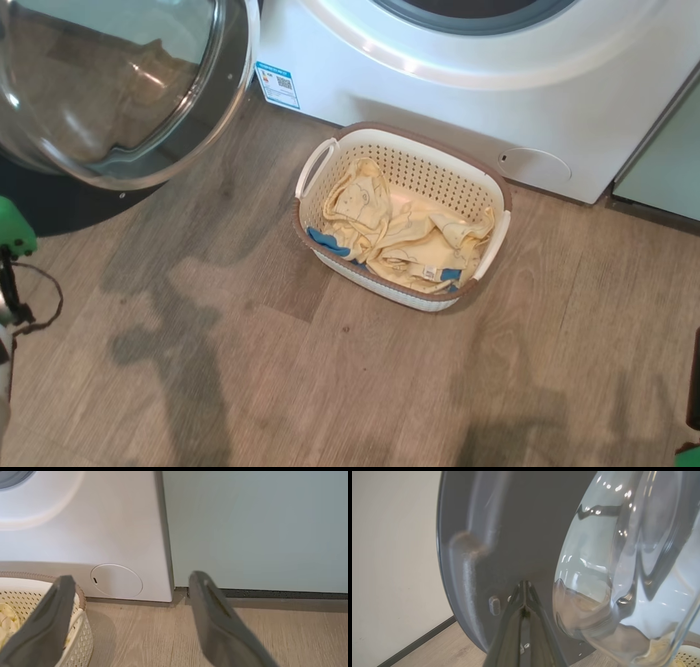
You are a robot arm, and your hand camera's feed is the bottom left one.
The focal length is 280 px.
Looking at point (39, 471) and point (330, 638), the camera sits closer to point (39, 471).
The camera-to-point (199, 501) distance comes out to 41.9cm.
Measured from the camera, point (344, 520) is 42.4cm away.
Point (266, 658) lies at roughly 7.7cm from the camera.
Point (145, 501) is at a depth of 42.6cm.
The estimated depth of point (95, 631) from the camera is 60.5cm.
